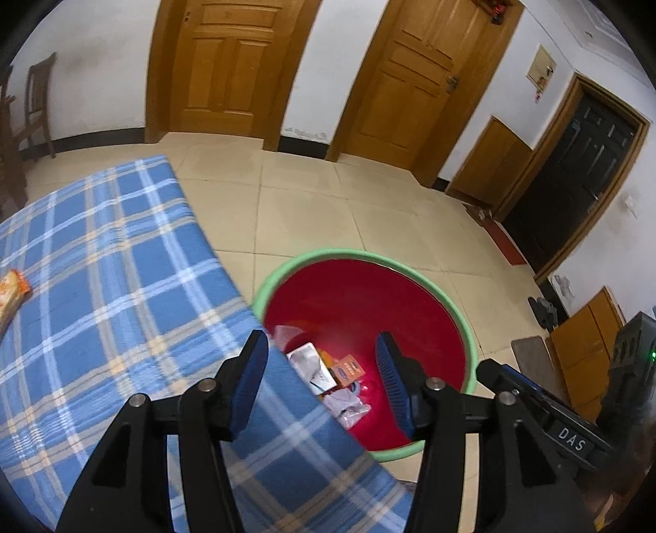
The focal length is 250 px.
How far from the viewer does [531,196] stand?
1.86 meters

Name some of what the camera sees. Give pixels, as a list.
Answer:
- orange snack packet (10, 293)
- blue plaid table (103, 287)

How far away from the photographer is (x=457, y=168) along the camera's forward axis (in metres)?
1.88

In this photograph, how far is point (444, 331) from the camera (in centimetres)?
29.2

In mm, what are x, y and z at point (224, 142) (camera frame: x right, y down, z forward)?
(-704, -912, 1506)

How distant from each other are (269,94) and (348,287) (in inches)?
66.63

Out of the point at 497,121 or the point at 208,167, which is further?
the point at 497,121

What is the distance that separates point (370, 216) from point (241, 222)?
0.72 metres

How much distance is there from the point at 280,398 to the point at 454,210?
2.21m

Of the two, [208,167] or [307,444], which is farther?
[208,167]

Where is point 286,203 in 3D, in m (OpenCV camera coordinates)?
(-0.197, -0.349, 1.242)

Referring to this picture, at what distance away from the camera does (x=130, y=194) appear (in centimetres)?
22.9

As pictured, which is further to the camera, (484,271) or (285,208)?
(484,271)

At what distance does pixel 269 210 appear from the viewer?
1.17 meters

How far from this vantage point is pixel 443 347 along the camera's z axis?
0.941 feet

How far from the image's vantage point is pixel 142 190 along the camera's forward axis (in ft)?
0.79

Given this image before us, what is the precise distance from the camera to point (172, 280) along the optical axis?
0.18 meters

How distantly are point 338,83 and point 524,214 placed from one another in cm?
219.0
